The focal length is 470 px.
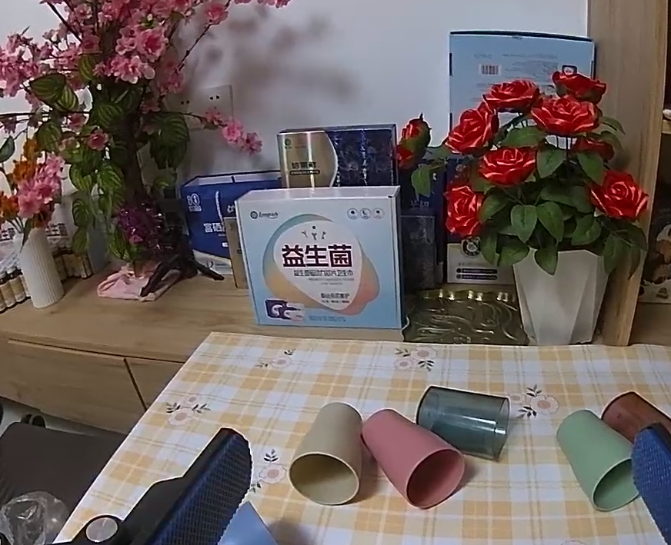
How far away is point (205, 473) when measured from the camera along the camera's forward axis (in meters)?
0.095

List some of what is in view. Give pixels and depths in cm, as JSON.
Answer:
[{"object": "potted rose plant", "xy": [550, 214], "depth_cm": 51.1}]

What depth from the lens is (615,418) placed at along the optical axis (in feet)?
1.428

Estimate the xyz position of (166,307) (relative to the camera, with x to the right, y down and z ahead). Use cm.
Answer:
(-38.0, 7.2, 100.9)

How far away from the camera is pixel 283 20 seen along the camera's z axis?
0.938 meters

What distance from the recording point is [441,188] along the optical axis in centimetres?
87.2

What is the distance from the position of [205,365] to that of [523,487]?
0.502m

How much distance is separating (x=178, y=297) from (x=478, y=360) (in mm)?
695

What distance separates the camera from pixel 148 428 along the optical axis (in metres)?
0.591

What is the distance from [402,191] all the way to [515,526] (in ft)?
2.024

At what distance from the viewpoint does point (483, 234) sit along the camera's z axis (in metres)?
0.633

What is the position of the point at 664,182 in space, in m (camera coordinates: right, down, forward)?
(0.682, -0.203, 0.812)

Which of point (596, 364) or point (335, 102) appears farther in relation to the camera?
point (335, 102)

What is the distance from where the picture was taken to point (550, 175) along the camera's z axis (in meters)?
0.548

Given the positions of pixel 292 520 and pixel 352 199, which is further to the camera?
pixel 352 199

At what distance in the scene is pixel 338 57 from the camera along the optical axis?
941mm

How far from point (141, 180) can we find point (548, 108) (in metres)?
0.921
